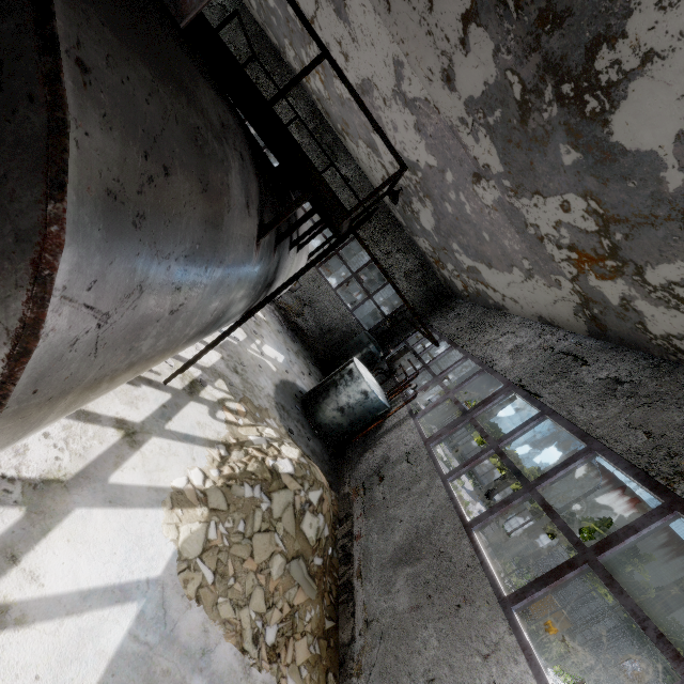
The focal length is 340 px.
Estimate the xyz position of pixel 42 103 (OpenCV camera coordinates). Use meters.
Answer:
(-0.89, -0.71, 1.02)

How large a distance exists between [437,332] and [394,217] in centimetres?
580

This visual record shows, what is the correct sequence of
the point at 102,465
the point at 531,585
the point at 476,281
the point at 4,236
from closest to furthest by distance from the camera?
1. the point at 4,236
2. the point at 102,465
3. the point at 531,585
4. the point at 476,281

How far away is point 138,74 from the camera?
140 cm

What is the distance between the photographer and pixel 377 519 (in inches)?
278

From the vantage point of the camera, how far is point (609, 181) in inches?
169

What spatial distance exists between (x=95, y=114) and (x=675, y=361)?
7.64 m

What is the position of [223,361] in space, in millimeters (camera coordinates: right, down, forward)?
(-2843, 476, 8234)

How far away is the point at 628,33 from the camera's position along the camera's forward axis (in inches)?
121

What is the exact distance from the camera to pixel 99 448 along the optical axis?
162 inches

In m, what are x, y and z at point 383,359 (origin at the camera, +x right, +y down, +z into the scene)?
(1.85, 0.79, 15.39)

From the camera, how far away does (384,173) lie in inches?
495

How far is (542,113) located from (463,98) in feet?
5.67

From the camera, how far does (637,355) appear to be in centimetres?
611

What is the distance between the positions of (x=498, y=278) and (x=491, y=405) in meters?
3.88

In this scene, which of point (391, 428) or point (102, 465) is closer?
point (102, 465)

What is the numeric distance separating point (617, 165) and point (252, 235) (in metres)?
4.34

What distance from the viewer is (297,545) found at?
542cm

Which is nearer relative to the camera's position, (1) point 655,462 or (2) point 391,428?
(1) point 655,462

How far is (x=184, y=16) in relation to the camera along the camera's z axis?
2230 mm

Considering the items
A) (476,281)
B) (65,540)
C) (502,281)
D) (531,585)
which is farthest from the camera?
(476,281)

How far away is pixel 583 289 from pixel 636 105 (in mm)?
3625

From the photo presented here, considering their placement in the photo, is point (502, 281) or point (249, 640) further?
point (502, 281)
